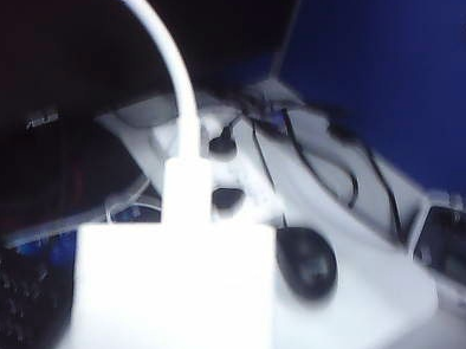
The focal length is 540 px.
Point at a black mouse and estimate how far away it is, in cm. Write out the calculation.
Position in the image: (306, 259)
Endpoints: (306, 227), (306, 298)
Size in the image = 298 - 227 = 71 px
Real size ≈ 7.7 cm
Distance = focal length * real size / size in the image = 540 * 7.7 / 71 = 58.6 cm
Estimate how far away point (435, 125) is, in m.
0.741
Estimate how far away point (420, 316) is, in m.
0.602
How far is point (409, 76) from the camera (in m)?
0.741
